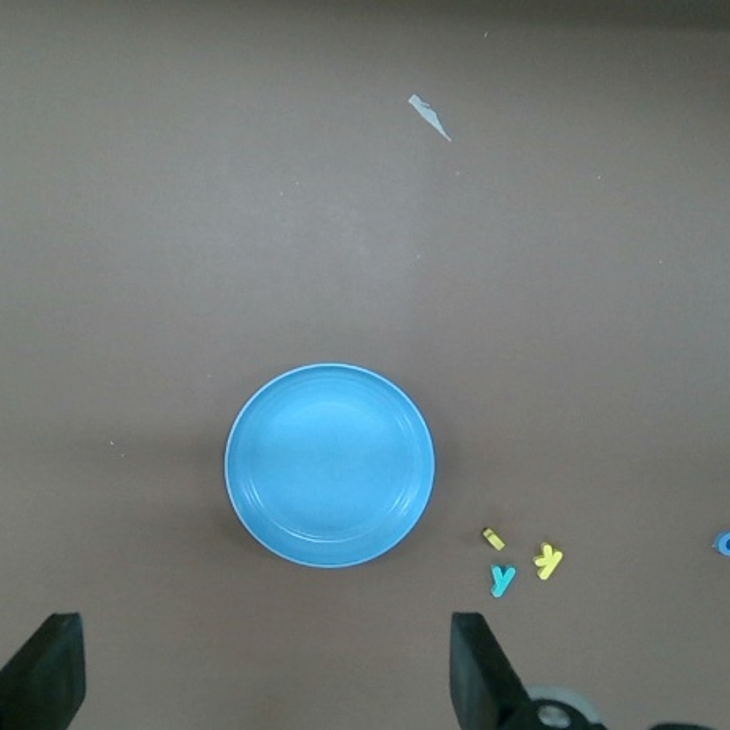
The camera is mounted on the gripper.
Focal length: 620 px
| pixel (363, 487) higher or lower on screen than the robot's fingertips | higher |
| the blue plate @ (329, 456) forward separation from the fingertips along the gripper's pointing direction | 0.440 m |
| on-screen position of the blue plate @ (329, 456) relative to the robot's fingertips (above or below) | above |
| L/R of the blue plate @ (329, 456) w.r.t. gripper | right |
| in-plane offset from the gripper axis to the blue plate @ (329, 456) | 0.030 m to the right, 0.039 m down |
